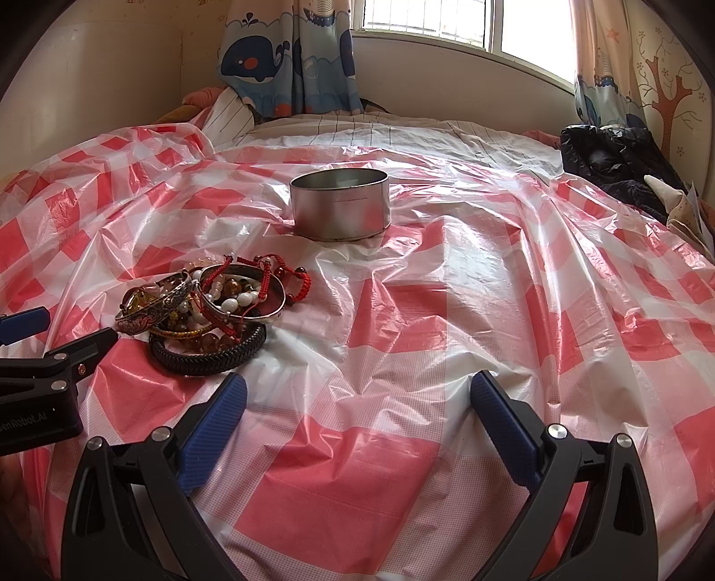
Behind the spot at pixel column 505, row 382, at a greater camera distance, sits the round metal tin located at column 340, row 208, by 110 millimeters.
Seen from the camera, of the spot at pixel column 275, row 351 and the spot at pixel column 224, row 450 the further one is the spot at pixel column 275, row 351.
Going straight from the spot at pixel column 271, row 298 to the round metal tin located at column 340, row 208 covers 102 millimeters.
Along the viewing axis, the spot at pixel column 363, row 91 lies beyond the spot at pixel column 271, row 298 by 717 millimeters.
Between the spot at pixel column 573, row 213 and the spot at pixel column 382, row 460, the greater distance from the camera belongs to the spot at pixel column 573, row 213.
The vector from the spot at pixel column 363, row 91 to the spot at pixel column 505, row 382 has a length of 1172 millimeters.
The segment joining the spot at pixel column 224, row 450 and the spot at pixel column 382, row 460 has a length of 58 millimeters.
